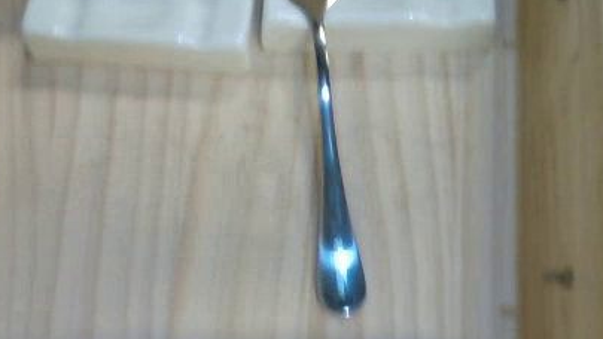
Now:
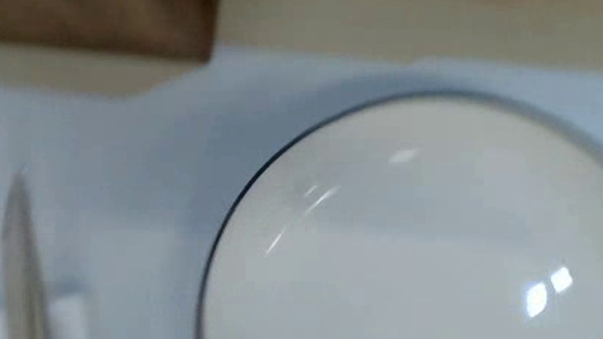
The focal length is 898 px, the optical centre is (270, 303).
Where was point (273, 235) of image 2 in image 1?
out of view
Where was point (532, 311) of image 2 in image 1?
out of view
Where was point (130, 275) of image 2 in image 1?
out of view
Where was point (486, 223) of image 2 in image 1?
out of view
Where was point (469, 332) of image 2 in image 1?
out of view
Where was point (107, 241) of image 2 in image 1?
out of view
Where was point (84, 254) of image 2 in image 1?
out of view
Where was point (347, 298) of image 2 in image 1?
out of view
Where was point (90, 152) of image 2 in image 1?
out of view
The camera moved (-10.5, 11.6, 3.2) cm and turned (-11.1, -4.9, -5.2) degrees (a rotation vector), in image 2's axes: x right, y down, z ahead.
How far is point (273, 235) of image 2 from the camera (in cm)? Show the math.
Same point in image 1: out of view, so can't triangulate
Depth by eye ≈ 36.3 cm
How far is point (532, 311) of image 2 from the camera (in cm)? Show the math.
Same point in image 1: out of view, so can't triangulate
Depth by eye ≈ 36.2 cm
